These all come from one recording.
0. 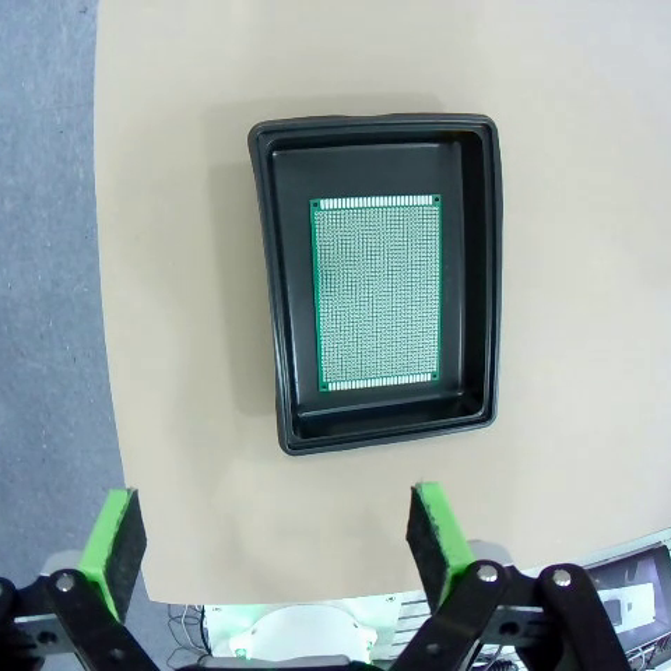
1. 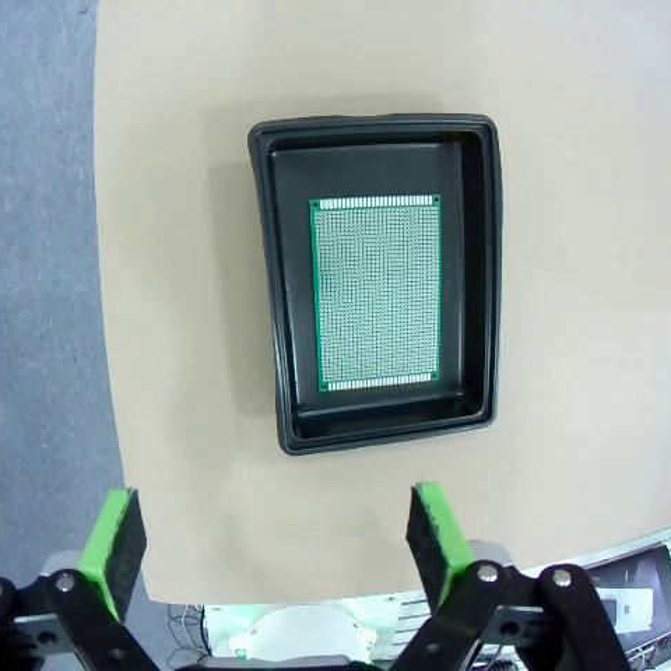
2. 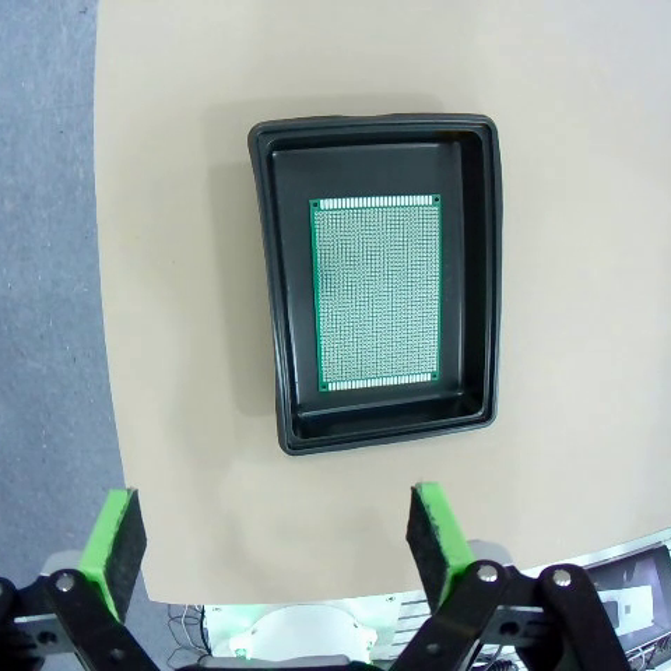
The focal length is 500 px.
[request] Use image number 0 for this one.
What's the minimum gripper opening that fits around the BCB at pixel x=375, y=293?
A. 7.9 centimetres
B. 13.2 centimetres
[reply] A. 7.9 centimetres
